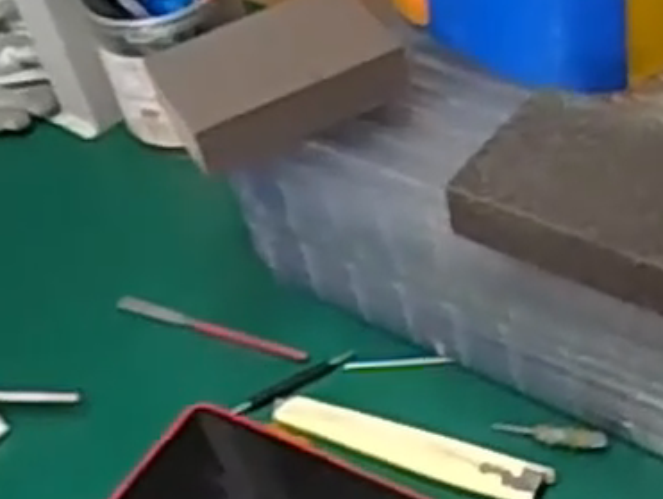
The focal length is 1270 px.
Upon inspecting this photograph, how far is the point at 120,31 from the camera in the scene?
659 millimetres

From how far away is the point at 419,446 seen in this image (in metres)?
0.532

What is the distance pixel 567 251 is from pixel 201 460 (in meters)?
0.558

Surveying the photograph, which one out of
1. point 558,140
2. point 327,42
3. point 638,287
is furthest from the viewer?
point 327,42

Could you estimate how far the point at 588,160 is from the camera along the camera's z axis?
0.461 metres

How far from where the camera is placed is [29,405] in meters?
0.599

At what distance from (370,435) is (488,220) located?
12.9 centimetres

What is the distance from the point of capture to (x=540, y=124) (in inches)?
18.84

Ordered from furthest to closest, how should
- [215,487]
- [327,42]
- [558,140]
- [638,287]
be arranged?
[215,487] → [327,42] → [558,140] → [638,287]

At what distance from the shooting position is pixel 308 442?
1.794ft

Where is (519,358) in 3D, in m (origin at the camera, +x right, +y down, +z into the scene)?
(0.078, 0.046, 0.526)

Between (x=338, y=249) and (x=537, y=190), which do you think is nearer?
(x=537, y=190)

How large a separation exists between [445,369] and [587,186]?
14.2 cm

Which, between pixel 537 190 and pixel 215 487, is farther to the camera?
pixel 215 487

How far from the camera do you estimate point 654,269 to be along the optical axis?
1.371ft

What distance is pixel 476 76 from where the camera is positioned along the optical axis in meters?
0.562

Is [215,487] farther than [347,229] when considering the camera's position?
Yes

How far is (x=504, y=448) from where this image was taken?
1.724 feet

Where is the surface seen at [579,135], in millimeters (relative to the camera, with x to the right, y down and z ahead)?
(93, -43, 471)

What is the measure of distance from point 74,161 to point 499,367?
1.003ft

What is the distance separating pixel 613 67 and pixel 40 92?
36.5 cm

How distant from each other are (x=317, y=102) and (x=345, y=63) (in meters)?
0.021

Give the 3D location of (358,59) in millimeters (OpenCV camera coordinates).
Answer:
(12, -80, 540)
